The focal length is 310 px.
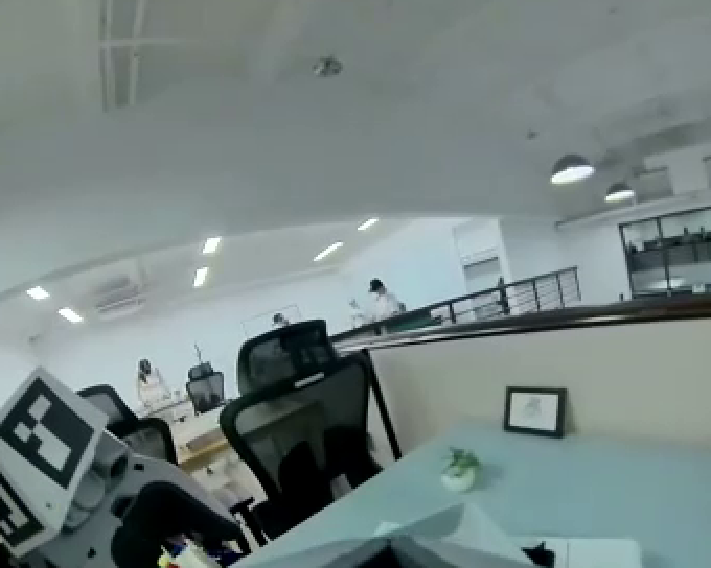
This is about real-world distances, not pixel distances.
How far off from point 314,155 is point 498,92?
236.4 cm

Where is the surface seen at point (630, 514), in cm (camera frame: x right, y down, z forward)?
(39.9, 30.7, 27.0)

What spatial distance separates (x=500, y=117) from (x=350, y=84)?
2.093 meters

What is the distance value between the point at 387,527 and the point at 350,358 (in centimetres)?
71.3

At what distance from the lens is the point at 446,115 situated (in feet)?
12.914

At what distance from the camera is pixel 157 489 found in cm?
19.3

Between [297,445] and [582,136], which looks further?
[582,136]

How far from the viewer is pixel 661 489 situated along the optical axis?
0.934 ft

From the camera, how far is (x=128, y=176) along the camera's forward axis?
239.7cm

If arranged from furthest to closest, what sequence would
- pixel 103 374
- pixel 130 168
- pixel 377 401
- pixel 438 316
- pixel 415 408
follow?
pixel 103 374 → pixel 438 316 → pixel 130 168 → pixel 377 401 → pixel 415 408

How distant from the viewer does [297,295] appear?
6209 mm

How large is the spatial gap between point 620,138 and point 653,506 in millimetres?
6223

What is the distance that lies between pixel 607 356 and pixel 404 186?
3.386 metres

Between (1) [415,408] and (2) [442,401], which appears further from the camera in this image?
(1) [415,408]

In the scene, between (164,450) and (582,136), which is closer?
(164,450)

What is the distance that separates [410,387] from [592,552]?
831mm

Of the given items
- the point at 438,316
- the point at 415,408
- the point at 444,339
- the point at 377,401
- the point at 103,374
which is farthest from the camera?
the point at 103,374

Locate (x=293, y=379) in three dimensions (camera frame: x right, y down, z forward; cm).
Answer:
(-18.2, 26.6, 87.7)

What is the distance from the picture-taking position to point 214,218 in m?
2.737

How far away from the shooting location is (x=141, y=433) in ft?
3.291

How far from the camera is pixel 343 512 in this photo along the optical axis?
1.722 ft

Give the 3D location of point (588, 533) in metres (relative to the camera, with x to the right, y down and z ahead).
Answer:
(0.325, 0.328, 0.274)

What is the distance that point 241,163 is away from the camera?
284.8 cm
